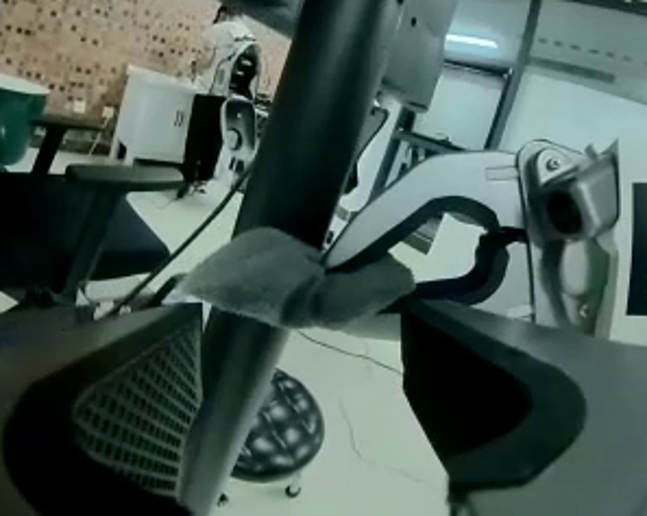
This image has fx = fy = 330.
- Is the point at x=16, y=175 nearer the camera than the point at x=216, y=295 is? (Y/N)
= N
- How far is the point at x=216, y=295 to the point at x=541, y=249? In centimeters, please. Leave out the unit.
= 14.8
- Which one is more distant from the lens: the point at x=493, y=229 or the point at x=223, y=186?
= point at x=223, y=186
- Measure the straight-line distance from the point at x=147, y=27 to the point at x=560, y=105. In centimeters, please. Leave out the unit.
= 366.1
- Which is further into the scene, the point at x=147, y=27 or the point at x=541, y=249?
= point at x=147, y=27
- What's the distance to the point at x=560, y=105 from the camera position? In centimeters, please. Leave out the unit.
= 225.4
